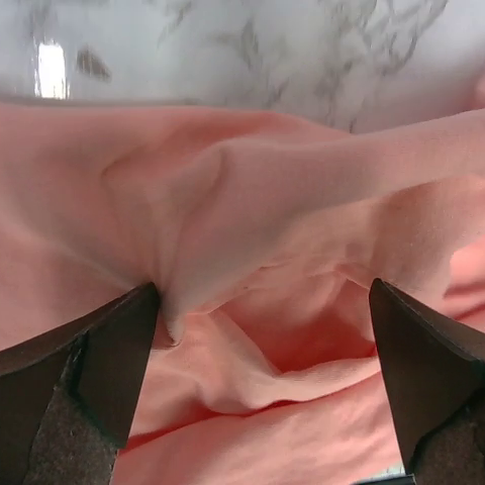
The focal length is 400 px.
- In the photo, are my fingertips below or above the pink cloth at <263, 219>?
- below
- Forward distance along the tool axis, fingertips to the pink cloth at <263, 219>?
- 0.7 cm
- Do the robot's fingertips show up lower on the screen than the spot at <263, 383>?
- no
